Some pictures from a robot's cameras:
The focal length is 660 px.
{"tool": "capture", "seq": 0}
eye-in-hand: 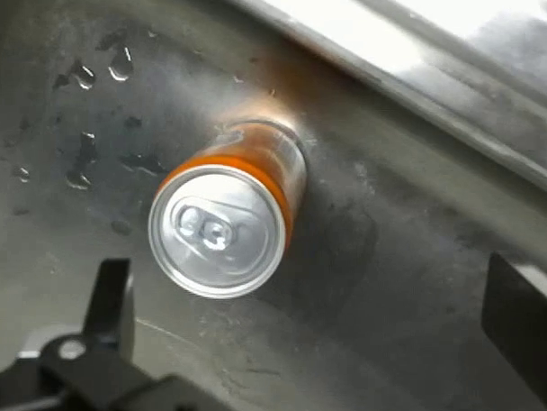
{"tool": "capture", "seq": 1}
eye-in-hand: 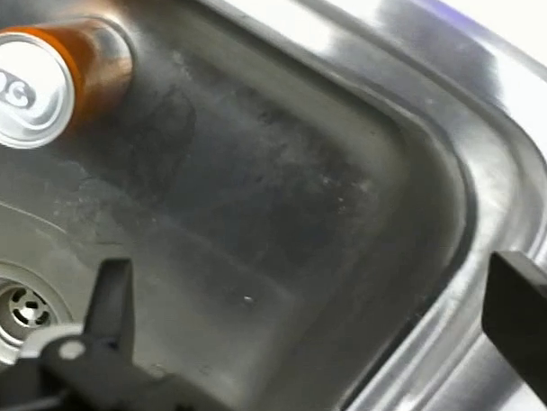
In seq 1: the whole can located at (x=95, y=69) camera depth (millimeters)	317
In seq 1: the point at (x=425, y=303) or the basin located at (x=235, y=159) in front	point at (x=425, y=303)
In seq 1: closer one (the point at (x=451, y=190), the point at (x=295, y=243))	point at (x=451, y=190)
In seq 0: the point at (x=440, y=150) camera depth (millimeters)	333
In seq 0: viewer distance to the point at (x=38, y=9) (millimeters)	323
